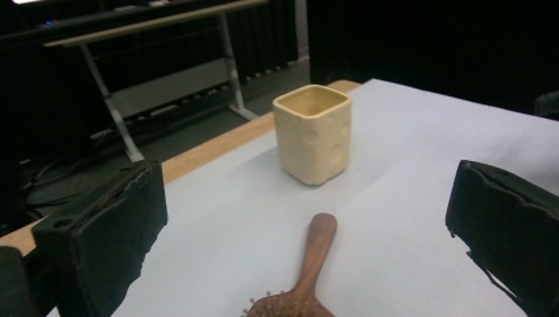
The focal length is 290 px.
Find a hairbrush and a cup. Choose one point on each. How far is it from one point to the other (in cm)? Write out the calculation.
Hairbrush: pixel (295, 303), depth ≈ 24.7 cm
Cup: pixel (303, 155), depth ≈ 36.5 cm
Gap in the image plane ≈ 13.0 cm
Depth gap = 36.5 - 24.7 = 11.8 cm
Straight-line distance = sqrt(gap in the image plane^2 + depth gap^2) = sqrt(13.0^2 + 11.8^2) = 17.6 cm
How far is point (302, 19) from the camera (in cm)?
264.1
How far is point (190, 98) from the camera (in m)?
2.303
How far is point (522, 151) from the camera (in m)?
0.411
